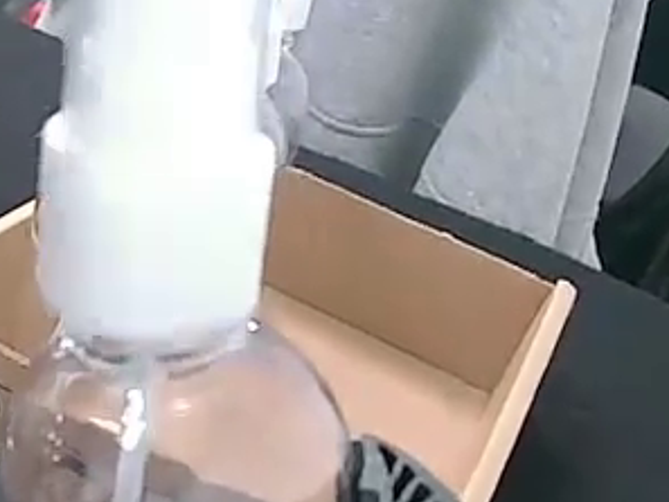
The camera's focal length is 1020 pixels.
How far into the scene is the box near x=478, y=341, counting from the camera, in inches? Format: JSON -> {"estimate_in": 15.0}
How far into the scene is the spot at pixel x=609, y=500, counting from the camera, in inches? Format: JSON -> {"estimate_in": 13.3}
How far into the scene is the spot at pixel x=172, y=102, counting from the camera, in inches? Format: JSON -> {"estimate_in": 3.9}
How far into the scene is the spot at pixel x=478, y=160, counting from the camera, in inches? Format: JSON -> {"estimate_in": 27.7}
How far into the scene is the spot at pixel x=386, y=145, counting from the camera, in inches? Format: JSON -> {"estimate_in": 29.3}
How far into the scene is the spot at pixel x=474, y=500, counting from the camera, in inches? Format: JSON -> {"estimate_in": 9.7}
